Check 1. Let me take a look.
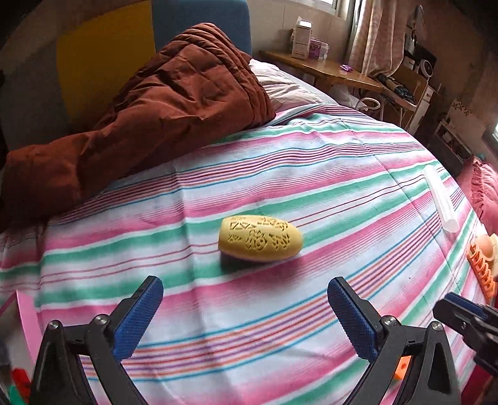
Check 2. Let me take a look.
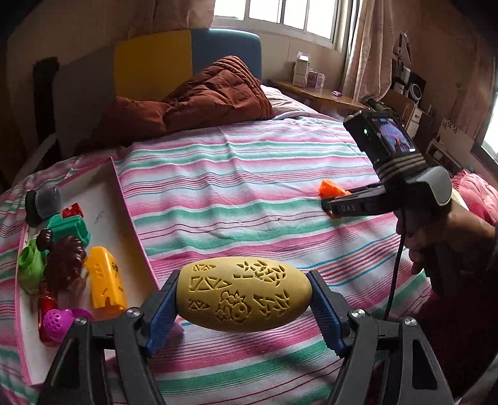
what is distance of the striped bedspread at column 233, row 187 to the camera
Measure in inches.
11.3 in
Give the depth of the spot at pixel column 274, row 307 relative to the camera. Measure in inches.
3.2 in
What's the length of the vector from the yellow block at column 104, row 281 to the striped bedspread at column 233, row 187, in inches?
8.2 in
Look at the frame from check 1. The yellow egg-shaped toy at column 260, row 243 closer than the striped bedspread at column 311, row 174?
Yes
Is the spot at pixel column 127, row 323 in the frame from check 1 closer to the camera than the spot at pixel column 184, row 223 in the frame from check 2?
Yes
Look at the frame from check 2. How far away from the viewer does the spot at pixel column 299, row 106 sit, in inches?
25.2 in
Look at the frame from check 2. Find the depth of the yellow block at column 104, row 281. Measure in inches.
5.0 in
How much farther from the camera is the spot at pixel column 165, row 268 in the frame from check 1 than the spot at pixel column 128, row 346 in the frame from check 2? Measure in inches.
4.4 in
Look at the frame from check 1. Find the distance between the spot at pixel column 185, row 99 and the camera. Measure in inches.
9.7 in
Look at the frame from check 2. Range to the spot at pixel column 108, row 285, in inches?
5.0 in
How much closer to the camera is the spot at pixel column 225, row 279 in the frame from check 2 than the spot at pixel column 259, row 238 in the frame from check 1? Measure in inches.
2.8 in
